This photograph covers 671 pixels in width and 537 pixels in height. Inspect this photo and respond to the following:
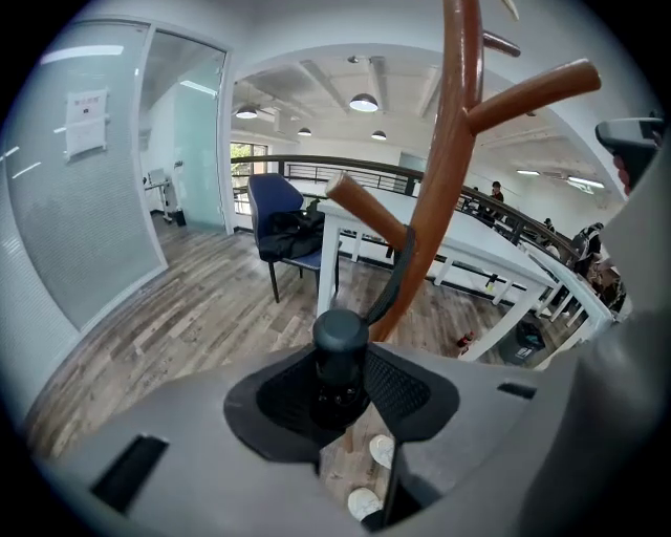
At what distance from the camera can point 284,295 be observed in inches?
45.91

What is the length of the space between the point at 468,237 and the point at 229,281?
159.1 centimetres

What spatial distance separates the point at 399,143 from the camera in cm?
516.0

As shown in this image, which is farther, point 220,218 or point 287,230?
point 220,218

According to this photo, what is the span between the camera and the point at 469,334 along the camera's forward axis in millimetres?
896

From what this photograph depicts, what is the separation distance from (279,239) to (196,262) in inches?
50.59

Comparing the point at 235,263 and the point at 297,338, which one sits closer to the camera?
the point at 297,338

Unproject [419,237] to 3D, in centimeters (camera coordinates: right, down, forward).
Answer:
(6.8, -2.4, 12.0)

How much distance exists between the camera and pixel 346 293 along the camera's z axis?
4.177ft

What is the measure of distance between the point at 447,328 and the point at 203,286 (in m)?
1.997

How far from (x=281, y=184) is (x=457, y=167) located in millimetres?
1018

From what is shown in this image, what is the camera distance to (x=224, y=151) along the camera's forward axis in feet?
4.554

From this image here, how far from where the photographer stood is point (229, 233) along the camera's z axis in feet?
6.285

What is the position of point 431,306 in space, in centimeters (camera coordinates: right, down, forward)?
(81.2, 34.6, 123.0)

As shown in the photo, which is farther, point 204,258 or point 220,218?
point 220,218

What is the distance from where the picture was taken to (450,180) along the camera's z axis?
91 mm

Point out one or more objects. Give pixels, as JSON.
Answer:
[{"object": "umbrella", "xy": [341, 351]}]

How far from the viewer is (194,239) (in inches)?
67.23
